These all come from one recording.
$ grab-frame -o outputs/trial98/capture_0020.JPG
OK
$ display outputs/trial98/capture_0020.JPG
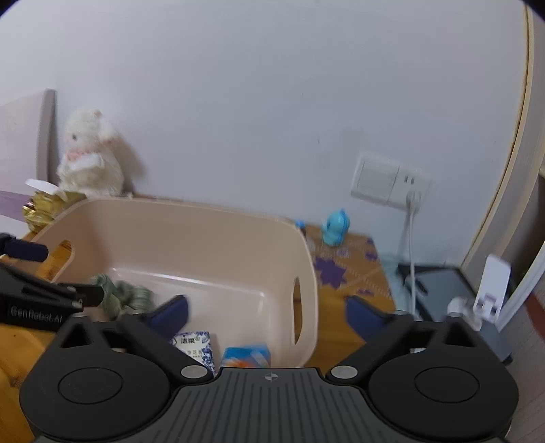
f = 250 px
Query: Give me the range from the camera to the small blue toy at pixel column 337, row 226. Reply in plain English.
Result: Close to 47.7 centimeters.
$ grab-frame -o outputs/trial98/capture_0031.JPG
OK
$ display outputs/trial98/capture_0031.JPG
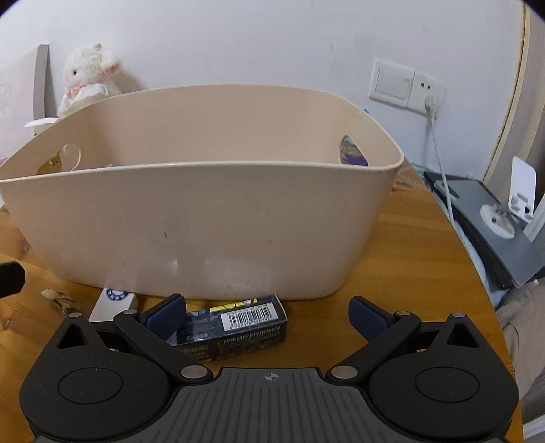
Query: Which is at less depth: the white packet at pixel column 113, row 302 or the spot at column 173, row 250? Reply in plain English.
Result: The spot at column 173, row 250, it seems.
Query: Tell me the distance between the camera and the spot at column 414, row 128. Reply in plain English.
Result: I'd estimate 47.1 centimeters.
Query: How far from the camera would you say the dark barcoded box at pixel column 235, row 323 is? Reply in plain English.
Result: It's about 15.0 centimeters away.
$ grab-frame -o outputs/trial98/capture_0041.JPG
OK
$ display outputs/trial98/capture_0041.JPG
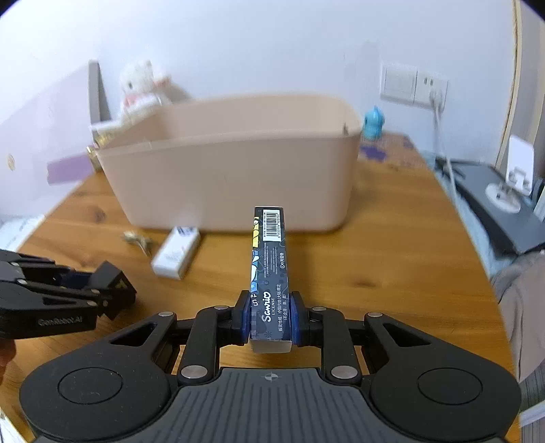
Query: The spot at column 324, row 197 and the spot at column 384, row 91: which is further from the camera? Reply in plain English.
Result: The spot at column 384, row 91 is more distant.
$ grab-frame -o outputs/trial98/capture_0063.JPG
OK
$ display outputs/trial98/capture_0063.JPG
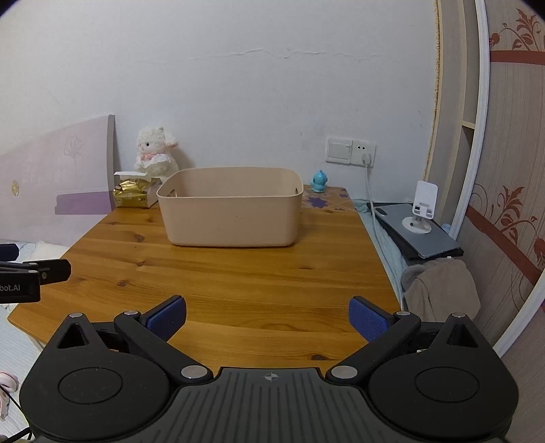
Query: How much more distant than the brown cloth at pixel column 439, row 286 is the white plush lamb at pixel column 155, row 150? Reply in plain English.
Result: Looks like 19.4 centimeters.
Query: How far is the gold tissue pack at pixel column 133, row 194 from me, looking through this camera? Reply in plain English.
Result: Looks like 67.5 centimeters.
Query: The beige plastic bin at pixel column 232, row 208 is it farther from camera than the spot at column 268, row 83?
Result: No
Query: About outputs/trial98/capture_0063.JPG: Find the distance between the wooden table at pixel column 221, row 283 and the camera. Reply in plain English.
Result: That's 43.4 centimeters.
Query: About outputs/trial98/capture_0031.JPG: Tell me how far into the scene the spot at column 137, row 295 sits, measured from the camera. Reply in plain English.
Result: About 18.1 centimeters from the camera.
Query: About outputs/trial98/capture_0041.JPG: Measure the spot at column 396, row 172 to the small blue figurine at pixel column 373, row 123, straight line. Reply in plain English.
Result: 16.9 centimeters
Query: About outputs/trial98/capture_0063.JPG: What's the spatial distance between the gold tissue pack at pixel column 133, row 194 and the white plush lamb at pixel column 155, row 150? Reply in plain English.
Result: approx 17.0 centimeters
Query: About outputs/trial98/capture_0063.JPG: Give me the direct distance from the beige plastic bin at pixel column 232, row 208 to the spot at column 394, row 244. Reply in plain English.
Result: They're about 48.6 centimeters apart.
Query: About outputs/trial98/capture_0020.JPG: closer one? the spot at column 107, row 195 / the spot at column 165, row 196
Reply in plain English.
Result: The spot at column 107, row 195 is closest.
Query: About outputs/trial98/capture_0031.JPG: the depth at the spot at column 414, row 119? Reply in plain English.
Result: It's 45.5 centimeters away.
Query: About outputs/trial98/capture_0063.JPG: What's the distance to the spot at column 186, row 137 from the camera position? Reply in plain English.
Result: About 81.3 centimeters.
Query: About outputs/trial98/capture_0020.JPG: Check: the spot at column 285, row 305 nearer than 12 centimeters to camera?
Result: No
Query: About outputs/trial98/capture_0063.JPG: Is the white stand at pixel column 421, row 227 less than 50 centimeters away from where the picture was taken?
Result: No
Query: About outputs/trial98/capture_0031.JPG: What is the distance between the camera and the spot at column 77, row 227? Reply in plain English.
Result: Roughly 11.5 centimeters from the viewpoint.
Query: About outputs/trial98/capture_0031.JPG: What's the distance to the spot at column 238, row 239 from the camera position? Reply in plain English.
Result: Maybe 12.6 centimeters.
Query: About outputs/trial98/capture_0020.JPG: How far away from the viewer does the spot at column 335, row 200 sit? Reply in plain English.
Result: Maybe 53.2 centimeters.
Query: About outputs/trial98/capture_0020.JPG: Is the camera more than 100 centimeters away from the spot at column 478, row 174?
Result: No
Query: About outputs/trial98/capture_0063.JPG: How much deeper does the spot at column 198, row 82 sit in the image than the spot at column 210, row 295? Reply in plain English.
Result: 30.2 centimeters more distance.
